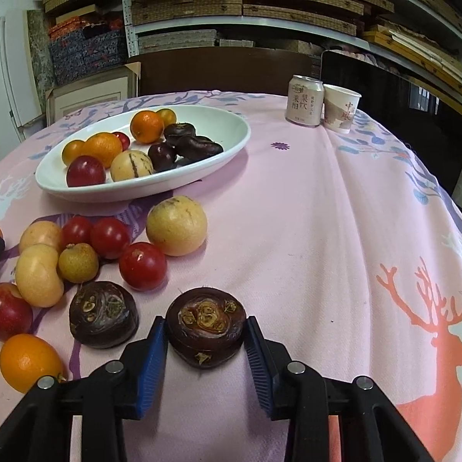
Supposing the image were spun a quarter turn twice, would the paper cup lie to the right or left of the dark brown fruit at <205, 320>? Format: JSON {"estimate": "left"}
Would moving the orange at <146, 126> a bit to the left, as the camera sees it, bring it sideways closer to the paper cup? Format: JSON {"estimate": "no"}
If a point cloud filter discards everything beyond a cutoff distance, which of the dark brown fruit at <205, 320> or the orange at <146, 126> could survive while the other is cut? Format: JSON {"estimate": "the dark brown fruit"}
